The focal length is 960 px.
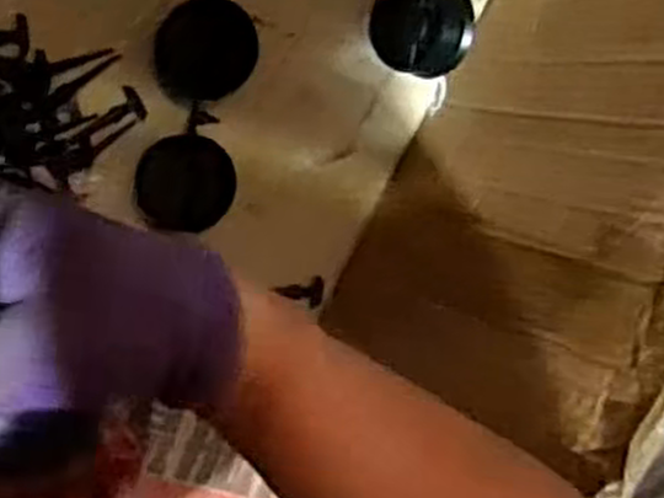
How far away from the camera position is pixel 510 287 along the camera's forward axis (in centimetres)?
63.1

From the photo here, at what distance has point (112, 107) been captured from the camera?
710mm

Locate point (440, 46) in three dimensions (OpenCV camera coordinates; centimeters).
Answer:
(7.6, -15.0, 73.1)

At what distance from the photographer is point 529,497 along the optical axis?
13.00 inches

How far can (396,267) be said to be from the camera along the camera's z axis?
72.8 cm

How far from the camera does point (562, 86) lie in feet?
2.212

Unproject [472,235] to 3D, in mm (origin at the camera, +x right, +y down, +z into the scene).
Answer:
(89, -11, 685)

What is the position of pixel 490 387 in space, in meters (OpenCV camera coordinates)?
(0.086, 0.079, 0.603)

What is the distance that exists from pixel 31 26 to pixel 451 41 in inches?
12.14

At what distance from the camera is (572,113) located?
0.654 metres

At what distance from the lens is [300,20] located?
0.739m

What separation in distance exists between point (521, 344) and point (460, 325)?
58 millimetres

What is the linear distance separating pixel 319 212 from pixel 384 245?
6.0cm

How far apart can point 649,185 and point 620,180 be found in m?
0.023

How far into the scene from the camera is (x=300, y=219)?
30.34 inches

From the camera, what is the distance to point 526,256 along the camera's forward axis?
24.96 inches

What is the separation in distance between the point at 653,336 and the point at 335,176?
30.6cm

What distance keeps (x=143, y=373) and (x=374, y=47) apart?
1.718 feet
